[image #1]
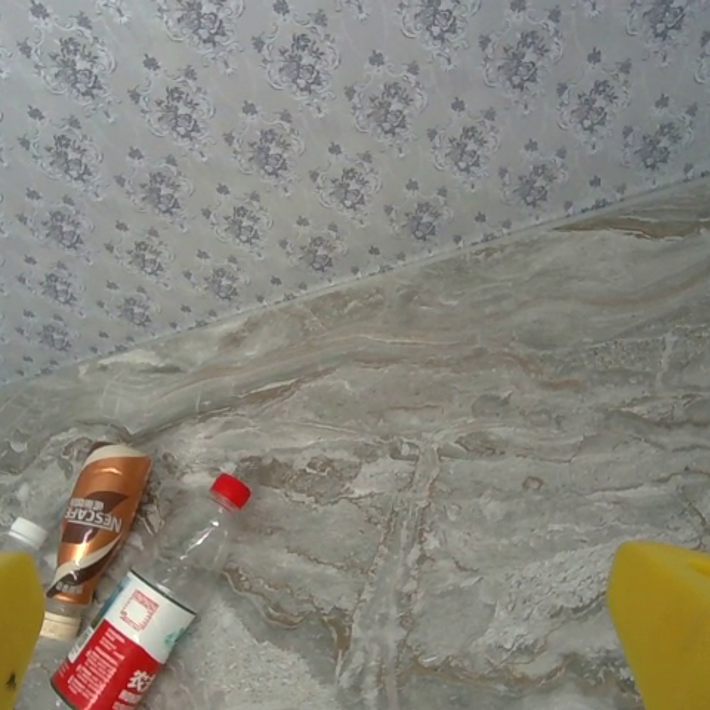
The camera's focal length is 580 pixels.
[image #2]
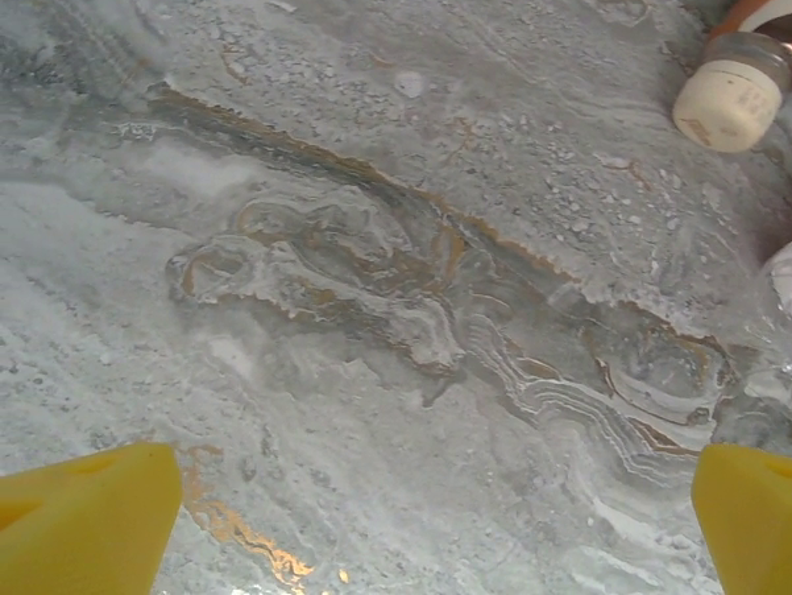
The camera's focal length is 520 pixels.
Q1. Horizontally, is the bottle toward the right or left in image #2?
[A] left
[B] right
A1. B

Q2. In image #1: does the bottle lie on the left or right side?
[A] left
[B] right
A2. A

